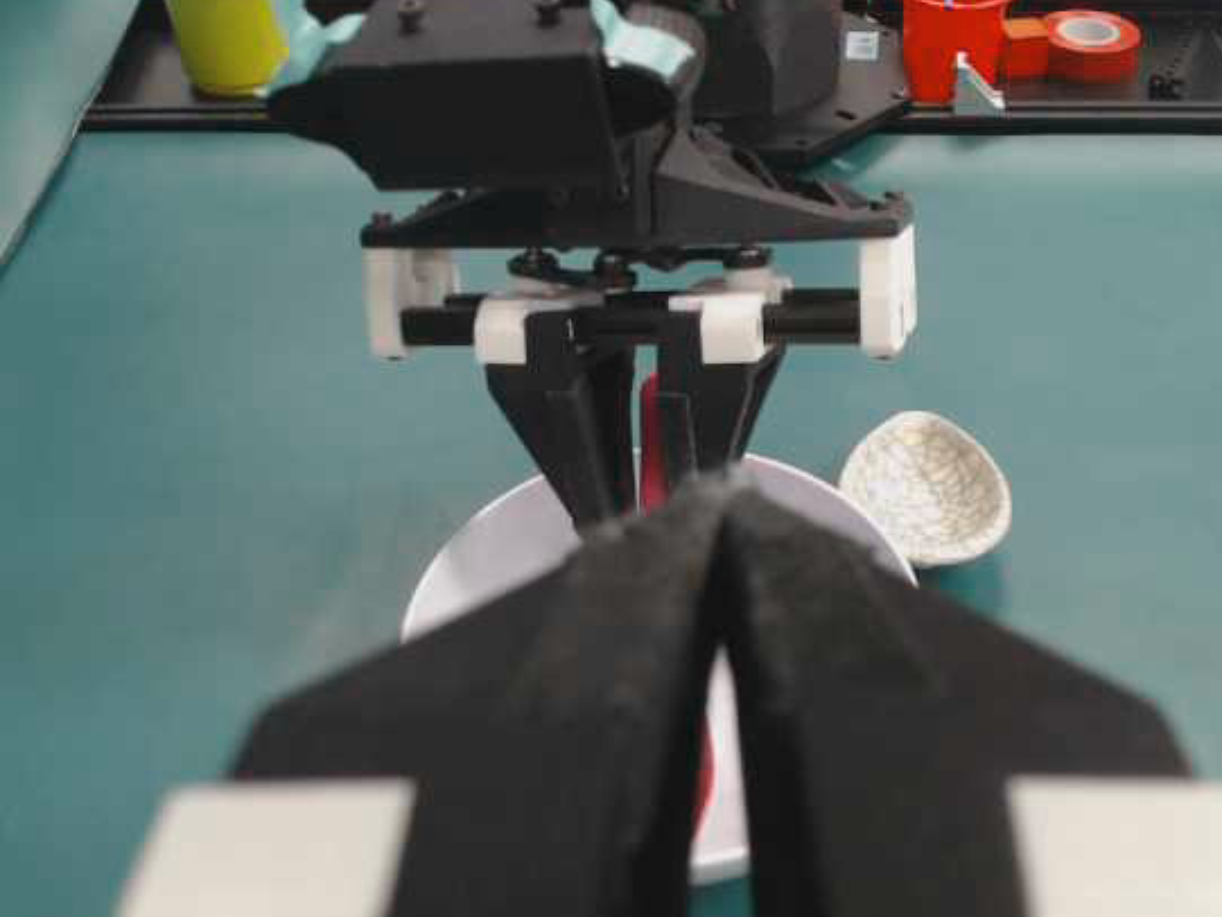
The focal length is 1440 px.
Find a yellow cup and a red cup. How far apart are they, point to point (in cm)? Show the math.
Yellow cup: at (222, 7), depth: about 81.3 cm
Red cup: at (961, 25), depth: about 82.3 cm
Difference in the image plane: about 42.1 cm
Depth difference = 82.3 - 81.3 = 1.0 cm
Straight-line distance = sqrt(difference in the image plane^2 + depth difference^2) = sqrt(42.1^2 + 1.0^2) = 42.1 cm
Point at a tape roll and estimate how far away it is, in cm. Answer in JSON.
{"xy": [1096, 41], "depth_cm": 86.7}
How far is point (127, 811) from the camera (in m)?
0.458
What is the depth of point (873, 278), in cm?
34.7
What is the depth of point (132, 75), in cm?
85.8
